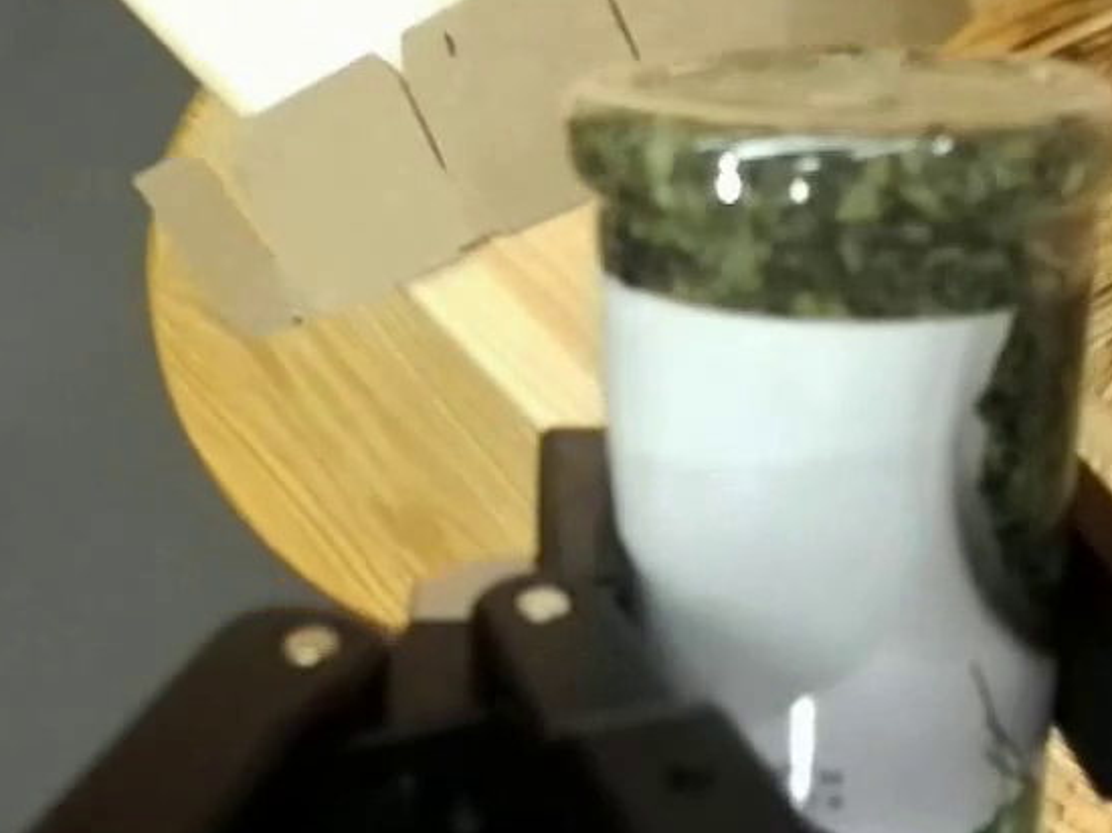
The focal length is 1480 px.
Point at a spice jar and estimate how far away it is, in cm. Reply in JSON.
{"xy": [844, 189], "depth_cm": 11.9}
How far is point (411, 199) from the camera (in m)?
0.300
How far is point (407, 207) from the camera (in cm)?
30.1
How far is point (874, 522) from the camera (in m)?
0.130
